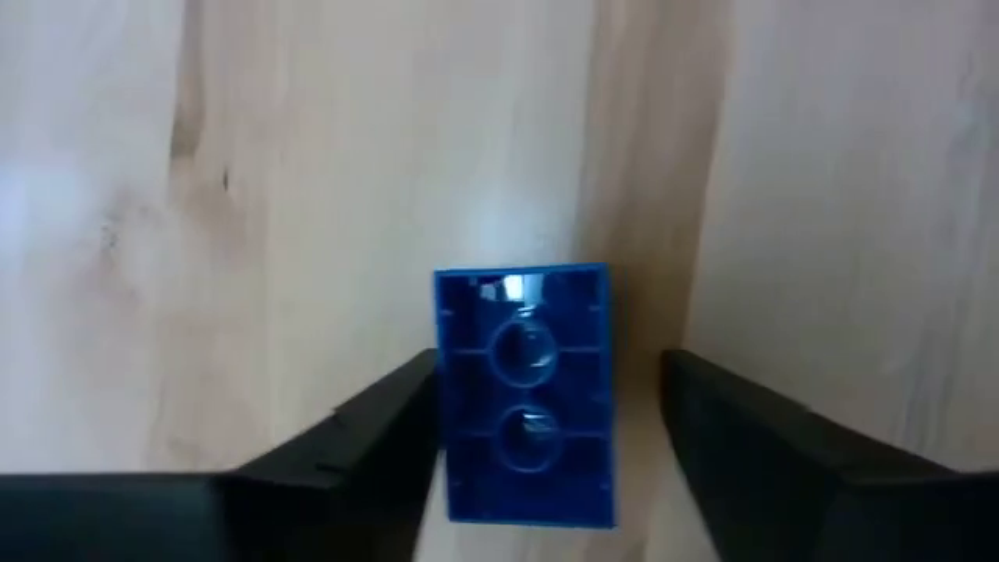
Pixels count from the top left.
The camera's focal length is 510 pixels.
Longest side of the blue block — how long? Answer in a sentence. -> Measured end to end, the blue block is approximately 4.6 cm.
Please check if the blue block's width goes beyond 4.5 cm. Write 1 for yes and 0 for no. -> 0
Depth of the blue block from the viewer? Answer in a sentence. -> The depth of the blue block is 9.2 cm.
